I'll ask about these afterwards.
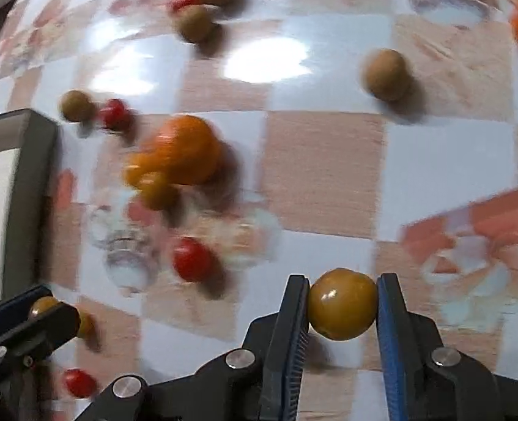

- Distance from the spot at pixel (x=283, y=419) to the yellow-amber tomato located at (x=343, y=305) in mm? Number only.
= 52
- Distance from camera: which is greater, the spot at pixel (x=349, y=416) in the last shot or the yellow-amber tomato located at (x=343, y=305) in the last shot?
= spot at pixel (x=349, y=416) in the last shot
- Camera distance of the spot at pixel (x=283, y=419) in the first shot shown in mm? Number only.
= 65
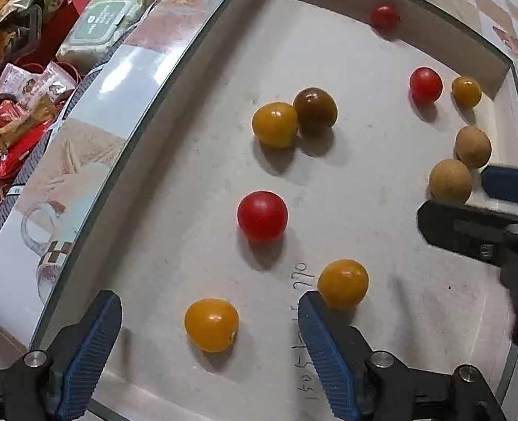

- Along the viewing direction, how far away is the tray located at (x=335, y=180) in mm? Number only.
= 156
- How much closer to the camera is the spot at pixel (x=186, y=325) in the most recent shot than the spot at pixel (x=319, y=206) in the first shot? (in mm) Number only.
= 67
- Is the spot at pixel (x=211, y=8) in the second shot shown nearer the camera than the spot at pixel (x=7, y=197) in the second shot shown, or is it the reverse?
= spot at pixel (x=7, y=197) in the second shot shown
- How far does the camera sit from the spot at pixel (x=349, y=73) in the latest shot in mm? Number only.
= 180
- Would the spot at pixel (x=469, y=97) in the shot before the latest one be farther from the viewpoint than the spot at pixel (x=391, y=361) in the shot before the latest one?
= Yes
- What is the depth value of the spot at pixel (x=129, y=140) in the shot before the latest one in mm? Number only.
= 246
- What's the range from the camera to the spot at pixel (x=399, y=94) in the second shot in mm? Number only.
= 181
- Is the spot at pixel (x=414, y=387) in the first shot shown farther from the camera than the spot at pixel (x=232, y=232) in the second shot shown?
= No
